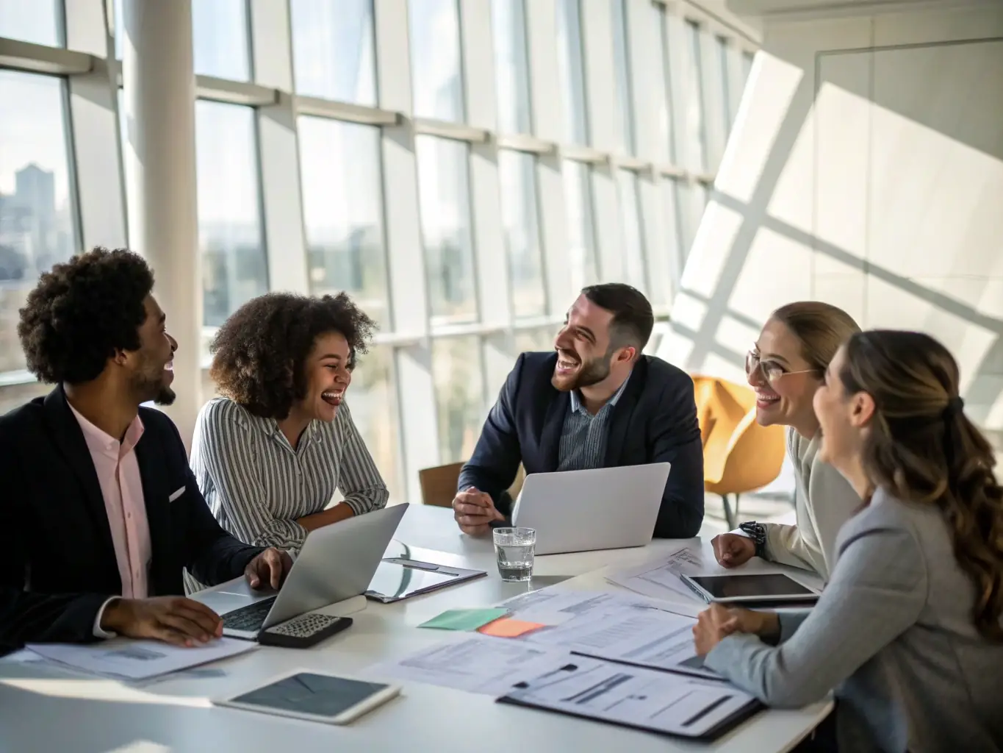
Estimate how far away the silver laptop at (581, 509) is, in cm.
273.8
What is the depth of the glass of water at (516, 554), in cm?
253.5
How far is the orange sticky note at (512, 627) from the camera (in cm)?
214.3
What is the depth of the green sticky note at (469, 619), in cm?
222.1
